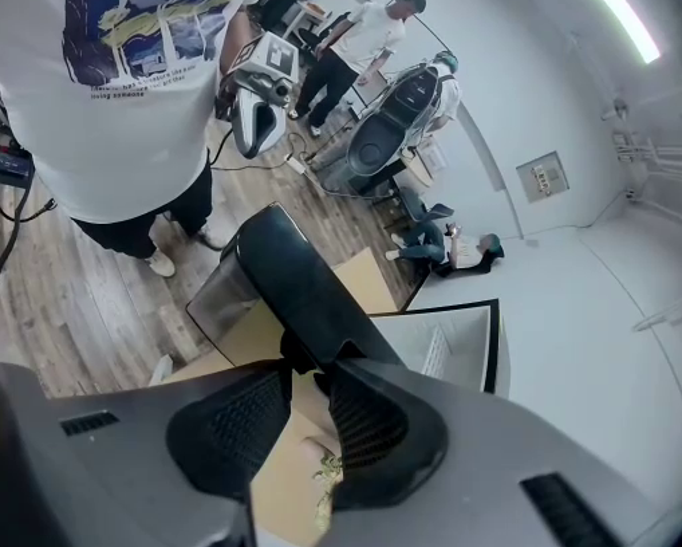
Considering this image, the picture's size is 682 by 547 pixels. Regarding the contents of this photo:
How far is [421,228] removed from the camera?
243.3cm

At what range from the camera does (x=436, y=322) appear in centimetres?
59.4

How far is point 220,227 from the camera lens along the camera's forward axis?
1160 millimetres

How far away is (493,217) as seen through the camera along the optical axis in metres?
2.323

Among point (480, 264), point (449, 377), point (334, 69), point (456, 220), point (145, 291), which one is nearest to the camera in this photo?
point (449, 377)

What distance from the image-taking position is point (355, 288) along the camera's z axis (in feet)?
2.717

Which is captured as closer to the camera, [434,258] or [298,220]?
[298,220]

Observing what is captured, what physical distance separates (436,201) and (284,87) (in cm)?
293.8

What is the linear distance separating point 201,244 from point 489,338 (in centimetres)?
140.2

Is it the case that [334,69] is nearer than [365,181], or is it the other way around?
[334,69]

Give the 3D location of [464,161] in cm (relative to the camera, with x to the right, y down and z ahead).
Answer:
(164.4, -140.5, 225.1)

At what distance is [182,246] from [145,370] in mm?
753

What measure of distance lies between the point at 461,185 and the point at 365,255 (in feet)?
7.782

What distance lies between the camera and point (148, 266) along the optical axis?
83.1 centimetres

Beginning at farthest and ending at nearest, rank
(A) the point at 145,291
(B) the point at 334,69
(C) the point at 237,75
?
(B) the point at 334,69 > (A) the point at 145,291 > (C) the point at 237,75

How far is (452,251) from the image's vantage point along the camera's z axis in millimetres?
2351

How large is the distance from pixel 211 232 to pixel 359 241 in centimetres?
148.6

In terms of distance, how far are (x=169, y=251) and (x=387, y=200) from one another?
8.160 feet

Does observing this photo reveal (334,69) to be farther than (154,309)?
Yes

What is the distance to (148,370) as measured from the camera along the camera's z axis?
2.450 feet

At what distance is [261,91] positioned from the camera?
0.222 metres

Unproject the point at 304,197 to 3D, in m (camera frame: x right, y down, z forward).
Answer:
(-0.320, -0.690, 1.737)

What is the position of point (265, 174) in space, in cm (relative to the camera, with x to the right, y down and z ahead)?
(-60.9, -81.9, 148.1)
